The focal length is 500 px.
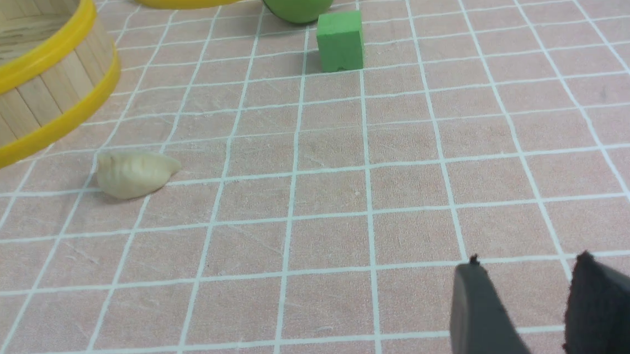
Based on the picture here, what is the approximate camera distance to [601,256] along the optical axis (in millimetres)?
249

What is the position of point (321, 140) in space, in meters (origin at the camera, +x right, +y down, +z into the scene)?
(0.004, -0.026, 0.348)

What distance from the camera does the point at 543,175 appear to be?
0.965ft

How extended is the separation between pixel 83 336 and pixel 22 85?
0.197 meters

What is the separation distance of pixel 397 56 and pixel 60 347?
0.311 m

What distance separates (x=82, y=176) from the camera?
35.6cm

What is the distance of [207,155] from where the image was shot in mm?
353

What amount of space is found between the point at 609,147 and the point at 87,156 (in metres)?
0.352

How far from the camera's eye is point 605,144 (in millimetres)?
304

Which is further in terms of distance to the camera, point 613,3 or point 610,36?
point 613,3

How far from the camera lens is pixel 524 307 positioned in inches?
9.27

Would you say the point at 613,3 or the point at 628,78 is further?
the point at 613,3

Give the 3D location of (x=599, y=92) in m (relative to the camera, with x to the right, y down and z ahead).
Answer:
(0.195, -0.058, 0.340)

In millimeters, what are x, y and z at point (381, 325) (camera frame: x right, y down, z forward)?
(32, 72, 240)

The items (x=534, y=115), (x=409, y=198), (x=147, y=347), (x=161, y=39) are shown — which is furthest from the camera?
(x=161, y=39)

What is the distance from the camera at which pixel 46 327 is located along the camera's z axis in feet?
0.881

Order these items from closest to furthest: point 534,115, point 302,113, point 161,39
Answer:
point 534,115, point 302,113, point 161,39

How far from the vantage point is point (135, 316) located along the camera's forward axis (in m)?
0.265

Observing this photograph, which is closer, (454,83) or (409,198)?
(409,198)

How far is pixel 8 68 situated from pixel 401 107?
27.4 centimetres

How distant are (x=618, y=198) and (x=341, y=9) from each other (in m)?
0.308

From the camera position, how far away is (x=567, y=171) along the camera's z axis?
0.293m

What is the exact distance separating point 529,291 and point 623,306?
164 mm
